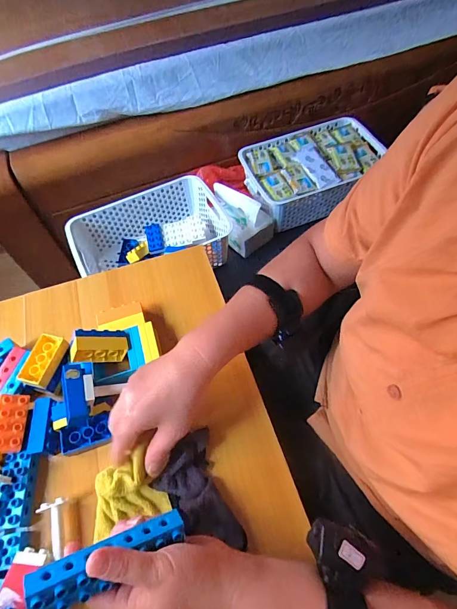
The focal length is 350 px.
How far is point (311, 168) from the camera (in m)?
0.780
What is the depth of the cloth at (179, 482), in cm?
37.3
